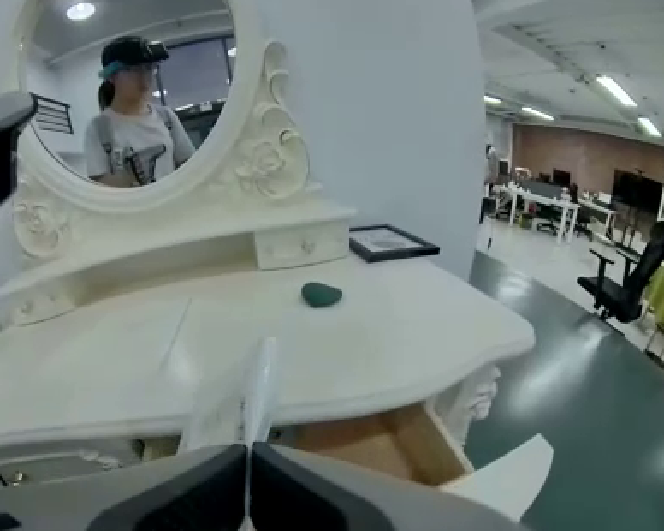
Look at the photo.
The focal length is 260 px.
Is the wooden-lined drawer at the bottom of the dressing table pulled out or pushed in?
It is pulled out.
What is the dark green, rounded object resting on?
It is resting on the top of a white dressing table.
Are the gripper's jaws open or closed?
The gripper's jaws are closed.
Measure the drawer at [403, 442] to the spot at [406, 497], straight line.
264 millimetres
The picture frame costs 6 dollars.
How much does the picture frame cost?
The picture frame costs 6 dollars.
